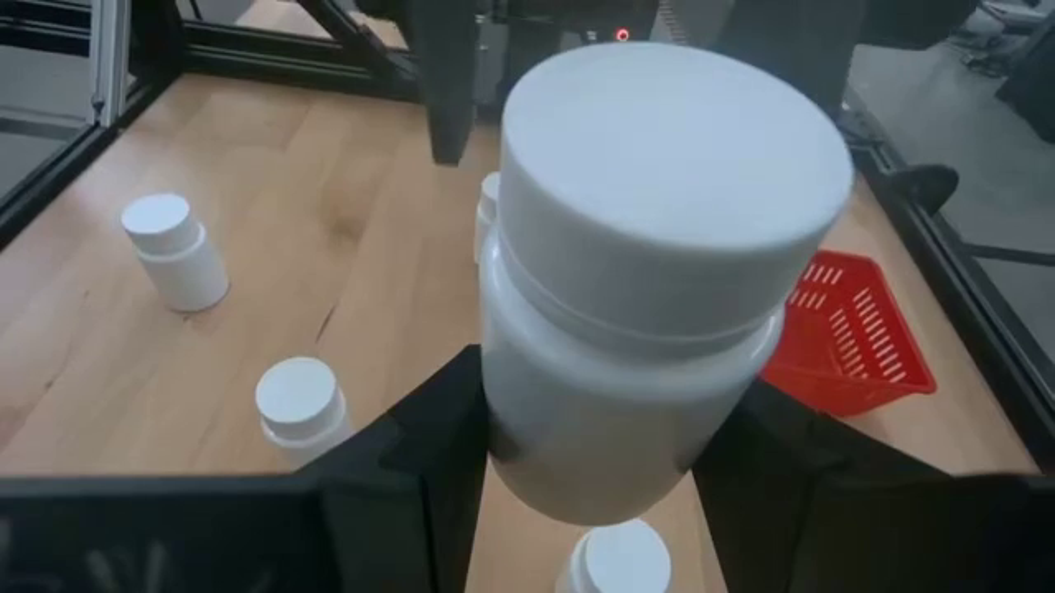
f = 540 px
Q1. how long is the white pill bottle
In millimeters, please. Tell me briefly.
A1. Looks like 79mm.

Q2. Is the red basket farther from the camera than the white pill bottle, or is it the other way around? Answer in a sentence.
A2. The red basket is further.

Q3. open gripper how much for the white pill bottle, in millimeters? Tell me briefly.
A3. About 40mm across.

